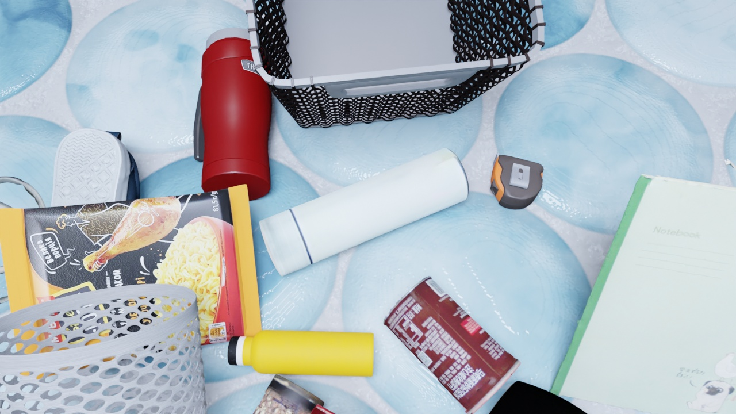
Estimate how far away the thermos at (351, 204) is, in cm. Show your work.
Edges: (266, 250), (464, 171)
Real span across the line of sight ≈ 23.6 cm
Apparent span = √((464 - 266)² + (250 - 171)²) = 213 px
Focal length ≈ 530 px
Distance = focal length · real span / apparent span = 530 · 23.6 / 213 = 58.7 cm
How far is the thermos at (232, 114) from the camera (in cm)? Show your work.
Edges: (234, 27), (232, 186)
Real span across the line of sight ≈ 19.1 cm
Apparent span = √((234 - 232)² + (186 - 27)²) = 159 px
Distance = focal length · real span / apparent span = 530 · 19.1 / 159 = 63.7 cm
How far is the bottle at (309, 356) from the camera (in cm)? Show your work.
Edges: (227, 350), (373, 354)
Real span across the line of sight ≈ 14.7 cm
Apparent span = √((373 - 227)² + (354 - 350)²) = 146 px
Distance = focal length · real span / apparent span = 530 · 14.7 / 146 = 53.4 cm
